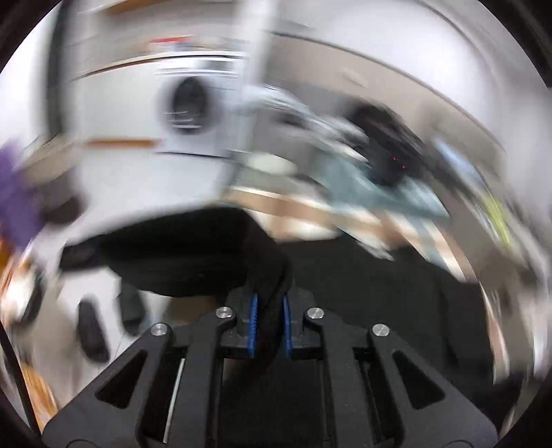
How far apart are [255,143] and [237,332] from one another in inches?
59.26

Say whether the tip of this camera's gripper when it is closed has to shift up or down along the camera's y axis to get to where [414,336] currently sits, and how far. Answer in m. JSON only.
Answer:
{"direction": "down", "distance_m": 0.143}

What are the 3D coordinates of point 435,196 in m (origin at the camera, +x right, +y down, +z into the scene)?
(1.030, -0.121, 1.031)

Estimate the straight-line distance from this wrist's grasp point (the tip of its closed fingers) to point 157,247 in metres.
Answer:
0.093

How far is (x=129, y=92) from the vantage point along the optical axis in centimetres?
143.2

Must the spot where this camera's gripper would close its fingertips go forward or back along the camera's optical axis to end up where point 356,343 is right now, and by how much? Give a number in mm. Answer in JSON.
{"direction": "back", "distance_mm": 64}

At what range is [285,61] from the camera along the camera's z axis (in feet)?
5.716

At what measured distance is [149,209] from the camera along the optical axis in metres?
1.110

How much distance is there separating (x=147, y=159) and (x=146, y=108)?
506 millimetres

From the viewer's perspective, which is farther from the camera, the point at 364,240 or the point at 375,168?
the point at 375,168

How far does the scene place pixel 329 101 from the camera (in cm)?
195.1

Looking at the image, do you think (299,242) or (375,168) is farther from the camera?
(375,168)

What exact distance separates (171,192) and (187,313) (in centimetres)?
122.7

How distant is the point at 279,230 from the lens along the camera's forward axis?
1.283ft

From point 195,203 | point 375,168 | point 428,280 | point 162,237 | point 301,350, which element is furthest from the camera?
point 195,203

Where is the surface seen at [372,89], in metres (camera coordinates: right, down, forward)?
(1.149, -1.428, 1.888)

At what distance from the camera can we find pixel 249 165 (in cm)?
127.9

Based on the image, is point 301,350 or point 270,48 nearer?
point 301,350

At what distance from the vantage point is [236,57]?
127.1 cm

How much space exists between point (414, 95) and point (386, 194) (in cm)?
211.1

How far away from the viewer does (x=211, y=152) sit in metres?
1.717

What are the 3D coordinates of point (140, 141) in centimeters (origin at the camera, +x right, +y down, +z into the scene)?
(-128.5, -73.9, 173.1)

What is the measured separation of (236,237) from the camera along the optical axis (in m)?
0.153

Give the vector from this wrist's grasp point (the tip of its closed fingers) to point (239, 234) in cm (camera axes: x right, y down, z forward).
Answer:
(-2.2, -2.1, 2.2)

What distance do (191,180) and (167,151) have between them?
22.70 inches

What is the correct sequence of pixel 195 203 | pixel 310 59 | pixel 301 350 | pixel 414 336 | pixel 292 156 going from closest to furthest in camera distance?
pixel 301 350
pixel 414 336
pixel 195 203
pixel 292 156
pixel 310 59

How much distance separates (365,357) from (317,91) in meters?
2.320
